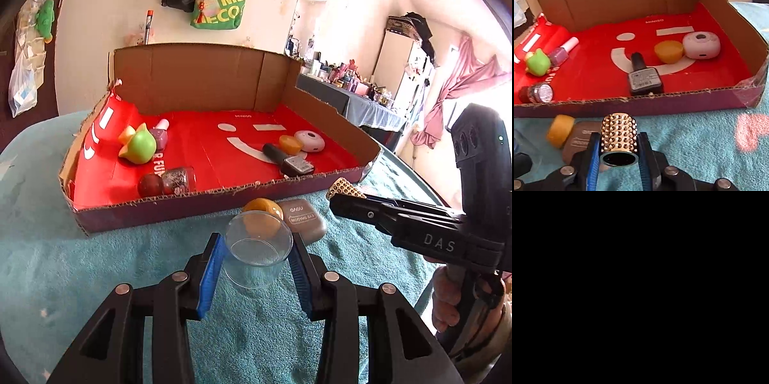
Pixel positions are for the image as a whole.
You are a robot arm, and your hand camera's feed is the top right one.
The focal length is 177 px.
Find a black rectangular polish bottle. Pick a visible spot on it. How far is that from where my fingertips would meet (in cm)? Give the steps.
Where the fingertips would meet: pixel (619, 141), depth ≈ 12.9 cm
Black rectangular polish bottle: pixel (643, 77), depth ≈ 18.1 cm
Forward = object depth − fingertip depth = 18.1 − 12.9 = 5.2 cm
Right of the fingertips ≈ 2.5 cm
Down from the fingertips ≈ -5.2 cm
Straight-line distance = √(forward² + right² + down²) = √(5.2² + 2.5² + (-5.2)²) = 7.8 cm
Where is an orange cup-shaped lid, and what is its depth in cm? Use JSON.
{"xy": [669, 51], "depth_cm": 21.0}
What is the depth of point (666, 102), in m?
0.140
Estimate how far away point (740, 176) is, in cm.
10.1
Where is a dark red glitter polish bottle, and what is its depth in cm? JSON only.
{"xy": [537, 93], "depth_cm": 21.2}
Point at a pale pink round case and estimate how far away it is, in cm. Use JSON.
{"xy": [702, 45], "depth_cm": 19.3}
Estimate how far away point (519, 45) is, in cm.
30.1
